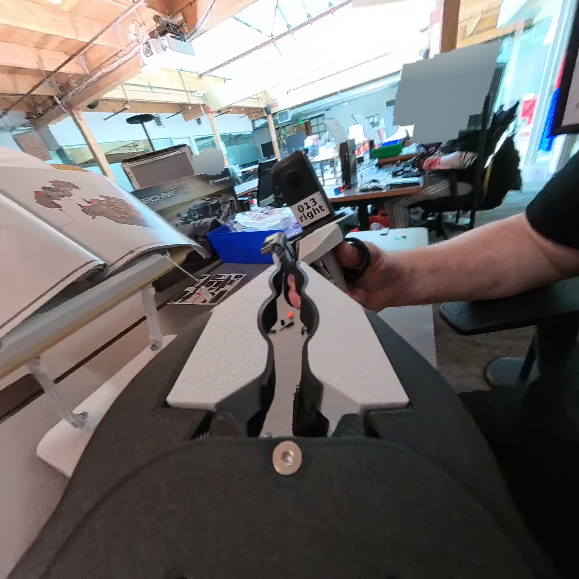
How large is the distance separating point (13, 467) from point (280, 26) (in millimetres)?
6839

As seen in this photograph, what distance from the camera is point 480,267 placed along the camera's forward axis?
0.314 metres

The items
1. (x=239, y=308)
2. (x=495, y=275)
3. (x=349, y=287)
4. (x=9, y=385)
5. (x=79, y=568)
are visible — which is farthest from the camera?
(x=9, y=385)

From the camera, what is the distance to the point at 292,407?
11.44 inches

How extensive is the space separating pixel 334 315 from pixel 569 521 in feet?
0.961

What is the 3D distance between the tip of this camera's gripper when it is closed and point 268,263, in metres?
0.552

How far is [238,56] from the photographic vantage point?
4568 mm

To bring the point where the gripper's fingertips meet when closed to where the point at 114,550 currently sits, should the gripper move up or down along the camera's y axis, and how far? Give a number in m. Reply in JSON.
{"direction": "down", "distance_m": 0.057}

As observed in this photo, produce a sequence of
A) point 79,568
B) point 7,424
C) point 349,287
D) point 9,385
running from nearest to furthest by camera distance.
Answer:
point 79,568, point 349,287, point 7,424, point 9,385

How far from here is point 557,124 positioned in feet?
2.109

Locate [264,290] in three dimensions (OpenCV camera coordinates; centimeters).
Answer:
(-1.1, 0.0, 10.7)

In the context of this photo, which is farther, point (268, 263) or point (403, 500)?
point (268, 263)

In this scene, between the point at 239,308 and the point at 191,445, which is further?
the point at 239,308

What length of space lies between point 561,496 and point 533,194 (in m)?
3.787

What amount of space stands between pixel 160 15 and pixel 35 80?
10.636 feet

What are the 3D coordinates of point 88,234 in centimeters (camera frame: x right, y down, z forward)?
(-23.4, -6.4, 28.3)

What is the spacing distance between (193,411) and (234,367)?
0.051 ft

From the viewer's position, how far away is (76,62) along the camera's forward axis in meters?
4.359

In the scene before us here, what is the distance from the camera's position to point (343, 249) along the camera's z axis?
20.3 cm

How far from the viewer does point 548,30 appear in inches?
127.21

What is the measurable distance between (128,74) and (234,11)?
214.6 centimetres

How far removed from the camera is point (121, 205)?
1.168 ft

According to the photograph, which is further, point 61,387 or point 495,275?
point 61,387

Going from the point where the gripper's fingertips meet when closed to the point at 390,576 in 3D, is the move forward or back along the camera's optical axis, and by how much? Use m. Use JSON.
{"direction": "back", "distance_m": 0.115}

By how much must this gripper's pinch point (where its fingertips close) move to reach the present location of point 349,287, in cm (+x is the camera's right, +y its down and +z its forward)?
(6.6, 1.3, 11.6)

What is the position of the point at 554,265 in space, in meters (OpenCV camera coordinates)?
(0.329, -0.030, 0.302)

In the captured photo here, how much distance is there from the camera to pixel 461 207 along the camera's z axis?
184.5 centimetres
